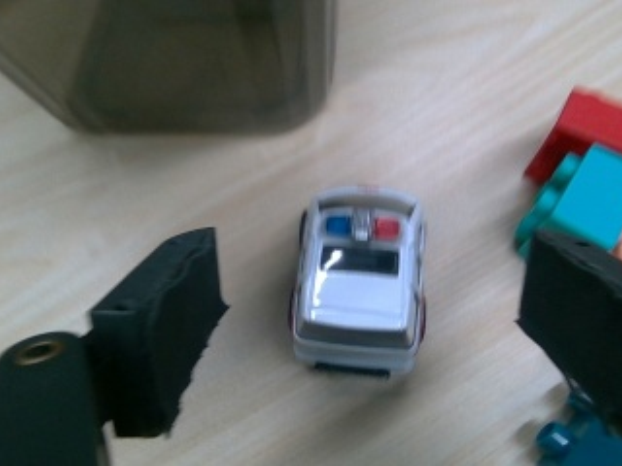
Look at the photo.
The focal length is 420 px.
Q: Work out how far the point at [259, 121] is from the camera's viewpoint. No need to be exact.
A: It's 0.17 m away.
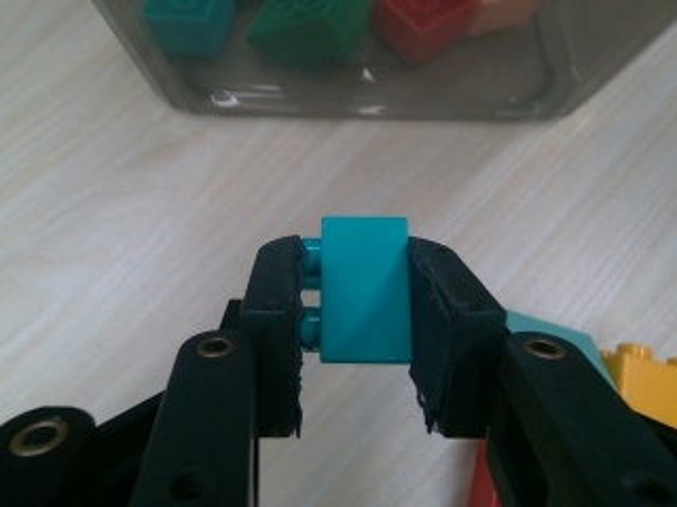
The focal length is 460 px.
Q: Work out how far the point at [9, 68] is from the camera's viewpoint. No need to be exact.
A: It's 0.21 m away.
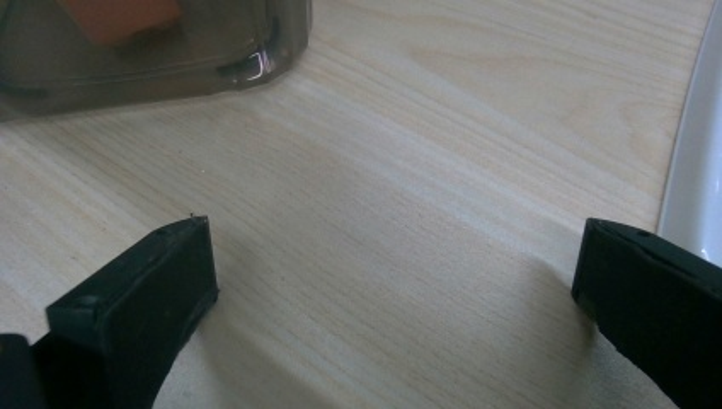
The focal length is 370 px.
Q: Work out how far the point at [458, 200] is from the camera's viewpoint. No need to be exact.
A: It's 0.11 m away.
